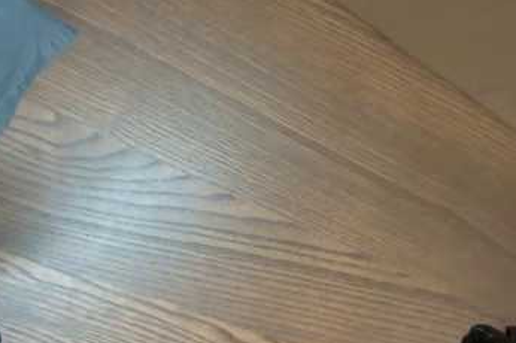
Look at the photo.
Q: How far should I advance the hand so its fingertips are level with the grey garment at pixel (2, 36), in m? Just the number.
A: 0.277
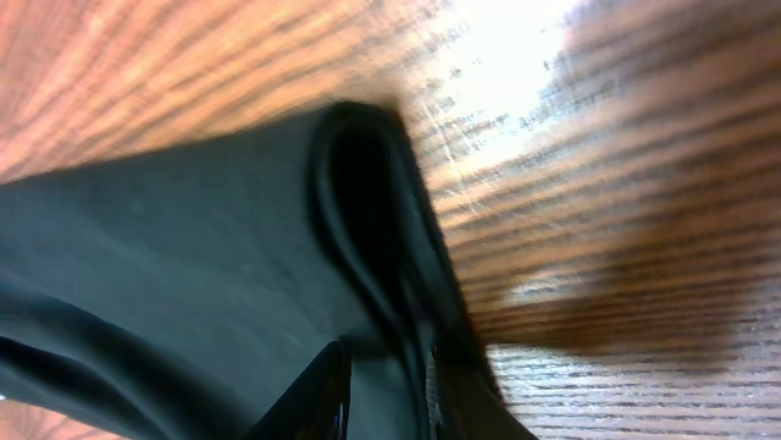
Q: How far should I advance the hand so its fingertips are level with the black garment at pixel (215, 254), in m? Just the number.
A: 0.038
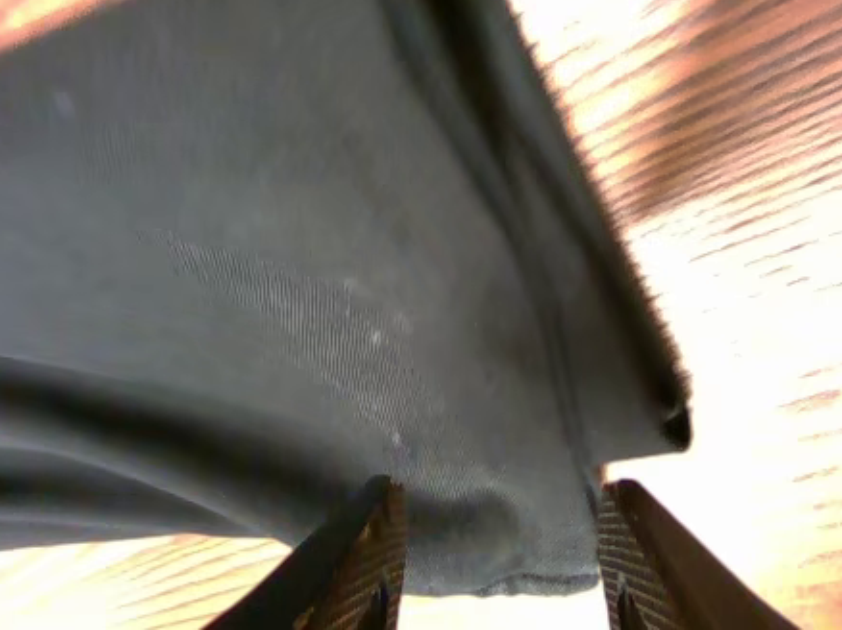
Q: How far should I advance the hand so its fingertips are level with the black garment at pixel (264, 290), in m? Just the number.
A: 0.057
